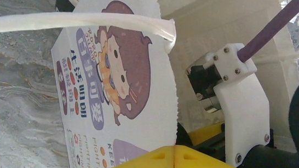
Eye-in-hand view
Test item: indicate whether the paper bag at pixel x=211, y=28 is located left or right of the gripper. right
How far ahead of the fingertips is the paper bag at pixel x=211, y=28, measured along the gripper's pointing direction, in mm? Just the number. 165
